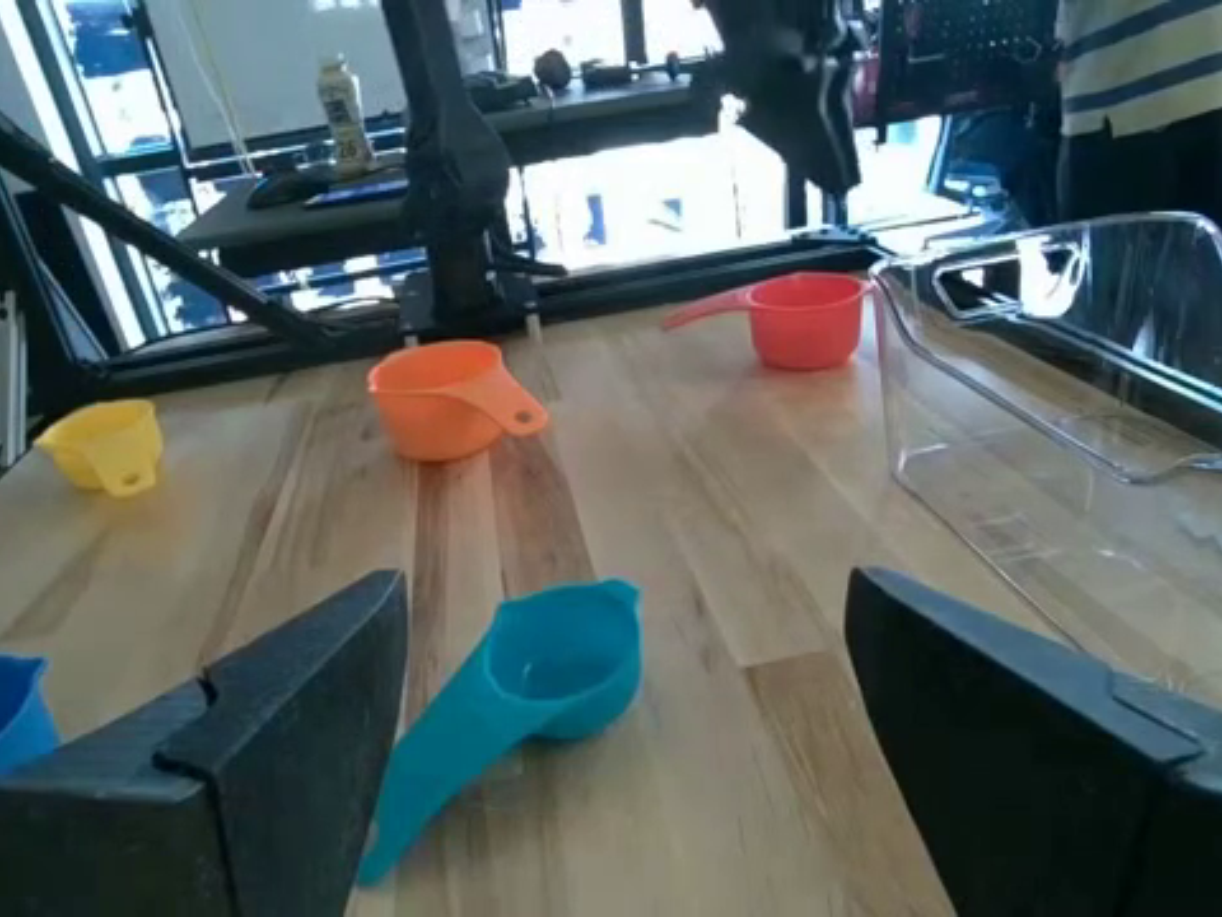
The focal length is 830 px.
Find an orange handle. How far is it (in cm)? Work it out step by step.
Location: (487, 393)
Endpoints: (467, 381), (545, 424)
Apparent size = sqrt((545 - 467)^2 + (424 - 381)^2) = 89 px
Real size: about 5.3 cm
Depth = focal length * real size / apparent size = 830 * 5.3 / 89 = 49.4 cm
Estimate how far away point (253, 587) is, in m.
0.427
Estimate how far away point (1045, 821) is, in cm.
7.0
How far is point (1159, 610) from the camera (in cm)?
31.8
